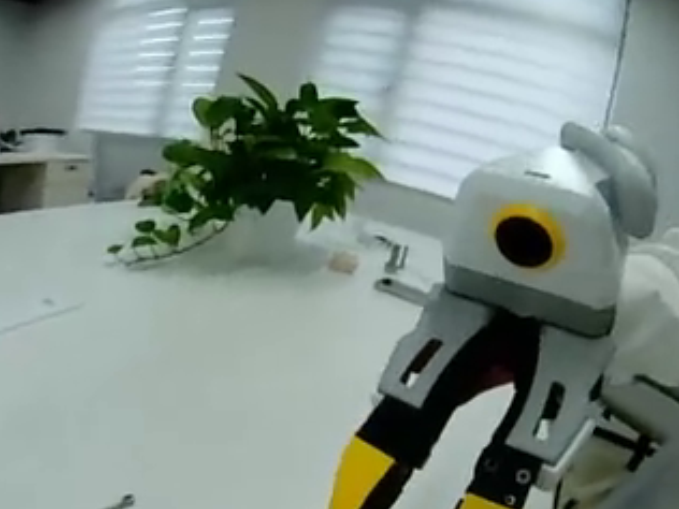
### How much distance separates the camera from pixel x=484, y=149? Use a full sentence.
The distance from the camera to pixel x=484, y=149 is 228.7 cm.

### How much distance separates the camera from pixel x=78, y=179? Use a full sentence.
The distance from the camera to pixel x=78, y=179 is 280.5 cm.

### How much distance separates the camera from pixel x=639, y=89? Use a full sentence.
The distance from the camera to pixel x=639, y=89 is 192.4 cm.

